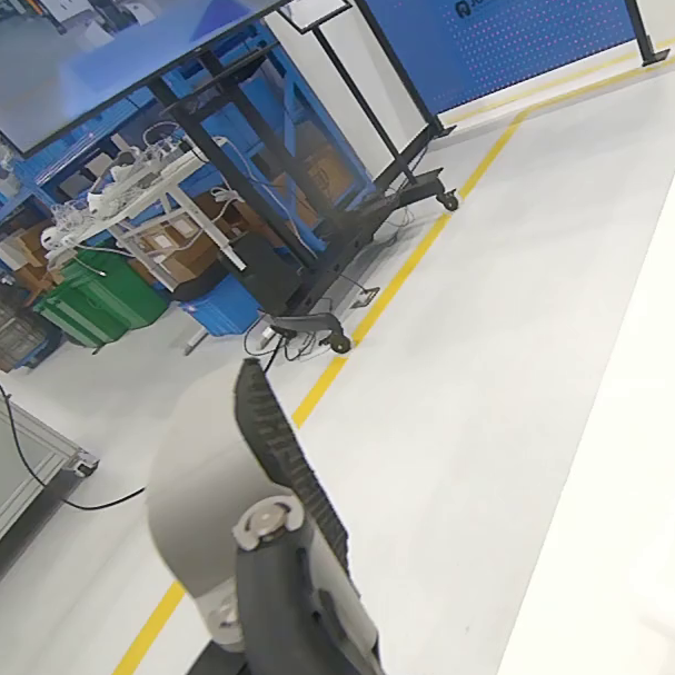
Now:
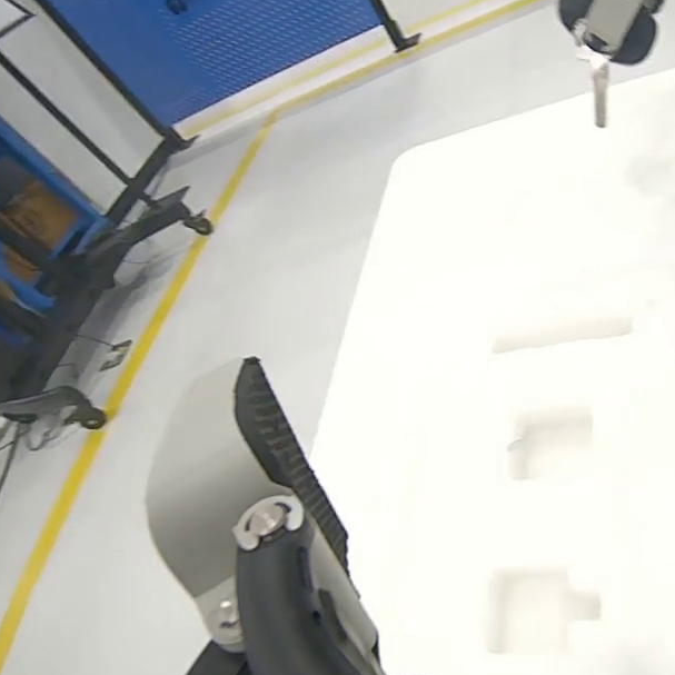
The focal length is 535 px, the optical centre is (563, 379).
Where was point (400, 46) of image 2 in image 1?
[649, 60]
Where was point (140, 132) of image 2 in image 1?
[411, 117]
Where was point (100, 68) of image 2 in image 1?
[391, 58]
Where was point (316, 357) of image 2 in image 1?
[531, 328]
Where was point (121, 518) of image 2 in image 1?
[350, 428]
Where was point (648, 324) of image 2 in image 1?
out of view
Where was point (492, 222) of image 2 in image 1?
out of view
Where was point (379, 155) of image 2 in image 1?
[614, 157]
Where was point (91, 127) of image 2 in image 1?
[376, 107]
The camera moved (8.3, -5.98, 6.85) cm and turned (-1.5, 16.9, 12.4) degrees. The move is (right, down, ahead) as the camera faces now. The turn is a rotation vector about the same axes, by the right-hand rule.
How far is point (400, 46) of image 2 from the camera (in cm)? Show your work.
In image 1: (649, 60)
Lens distortion: too large to triangulate
Depth by eye ≈ 271.6 cm
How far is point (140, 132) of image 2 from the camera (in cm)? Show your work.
In image 1: (411, 117)
Lens distortion: too large to triangulate
Depth by eye ≈ 293.6 cm
